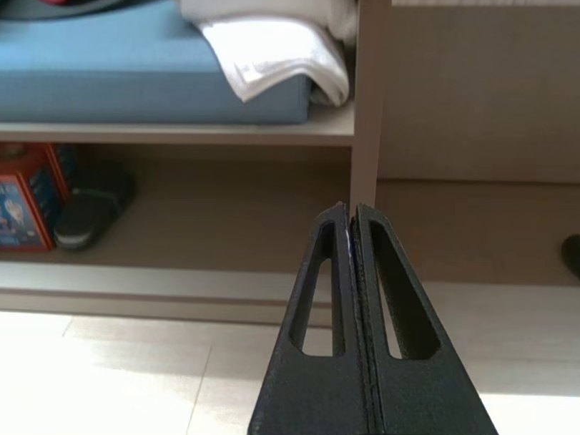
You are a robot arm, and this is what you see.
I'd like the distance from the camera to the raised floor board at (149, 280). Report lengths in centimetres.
95.1 centimetres
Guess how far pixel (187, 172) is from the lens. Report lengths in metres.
1.251 metres
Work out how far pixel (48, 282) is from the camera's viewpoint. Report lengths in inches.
38.0 inches
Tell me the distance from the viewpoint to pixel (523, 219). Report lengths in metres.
1.134 metres
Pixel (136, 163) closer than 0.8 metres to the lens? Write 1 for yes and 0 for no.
0
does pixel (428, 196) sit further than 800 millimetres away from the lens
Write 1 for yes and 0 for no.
1
